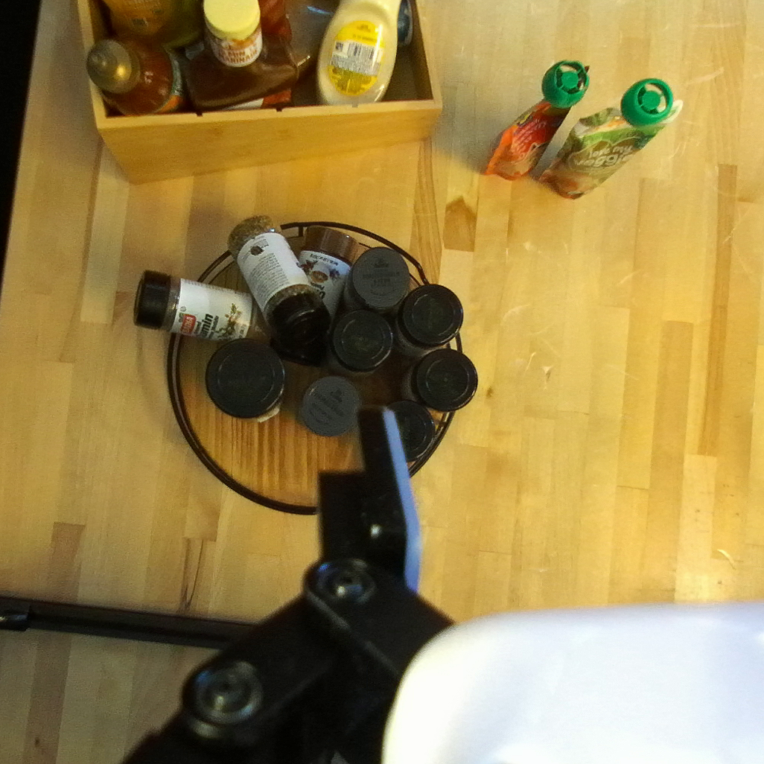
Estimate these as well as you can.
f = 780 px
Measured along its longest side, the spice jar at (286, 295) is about 131 mm.
